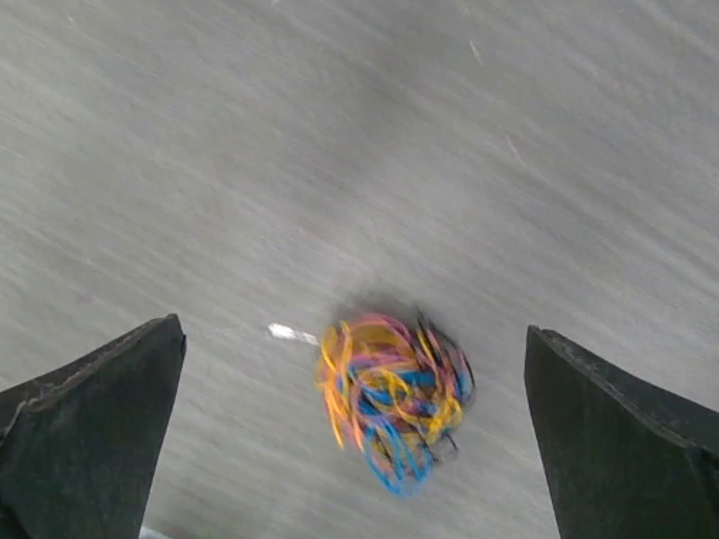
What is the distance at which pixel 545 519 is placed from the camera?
36.4 centimetres

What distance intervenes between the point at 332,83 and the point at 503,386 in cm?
18.3

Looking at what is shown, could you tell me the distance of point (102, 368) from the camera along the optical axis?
0.107 meters

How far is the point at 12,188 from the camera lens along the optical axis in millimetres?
300

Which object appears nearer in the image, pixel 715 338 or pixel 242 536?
pixel 715 338

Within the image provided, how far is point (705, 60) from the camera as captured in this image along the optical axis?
0.937ft

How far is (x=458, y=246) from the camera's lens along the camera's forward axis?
31.2cm

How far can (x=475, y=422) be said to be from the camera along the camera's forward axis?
0.343 metres

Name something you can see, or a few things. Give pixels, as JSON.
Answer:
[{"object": "cables", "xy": [392, 399]}]

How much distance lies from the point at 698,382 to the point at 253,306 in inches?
9.66

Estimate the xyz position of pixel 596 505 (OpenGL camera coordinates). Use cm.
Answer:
(4.0, -4.0, -10.3)

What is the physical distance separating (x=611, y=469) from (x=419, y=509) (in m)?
0.284

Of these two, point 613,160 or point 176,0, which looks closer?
point 176,0

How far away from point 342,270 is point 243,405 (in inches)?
3.70

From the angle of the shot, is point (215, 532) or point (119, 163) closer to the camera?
point (119, 163)

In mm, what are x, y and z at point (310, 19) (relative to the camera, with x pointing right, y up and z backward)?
(-22, 113, -278)

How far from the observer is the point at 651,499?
0.085m

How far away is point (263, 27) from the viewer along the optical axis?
0.279 meters
